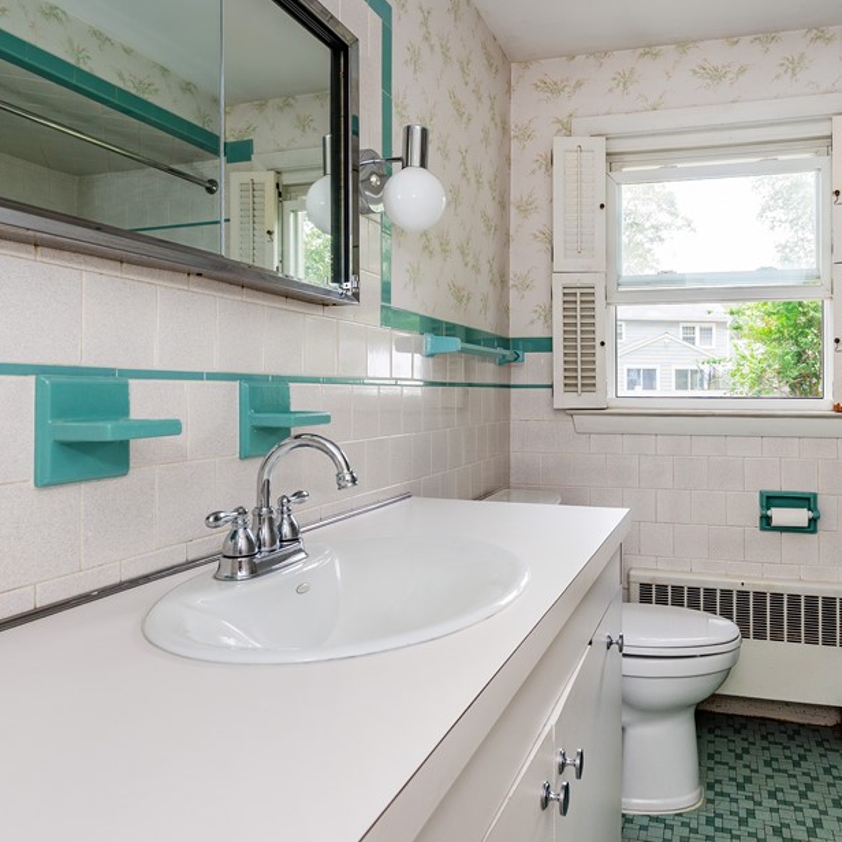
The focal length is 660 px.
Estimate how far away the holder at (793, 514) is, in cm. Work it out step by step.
Edges: (759, 512), (820, 512)
Physical size ≈ 19.3 cm
Size in pixels = 820 − 759 = 61 px
Depth = focal length × physical size / size in pixels = 660 × 19.3 / 61 = 208.8 cm
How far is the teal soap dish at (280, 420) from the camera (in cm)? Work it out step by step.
Edges: (238, 419), (331, 419)
Physical size ≈ 14.6 cm
Size in pixels = 331 − 238 = 93 px
Depth = focal length × physical size / size in pixels = 660 × 14.6 / 93 = 103.6 cm
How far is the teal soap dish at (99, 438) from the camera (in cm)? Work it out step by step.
Edges: (34, 431), (182, 431)
Physical size ≈ 16.7 cm
Size in pixels = 182 − 34 = 148 px
Depth = focal length × physical size / size in pixels = 660 × 16.7 / 148 = 74.5 cm
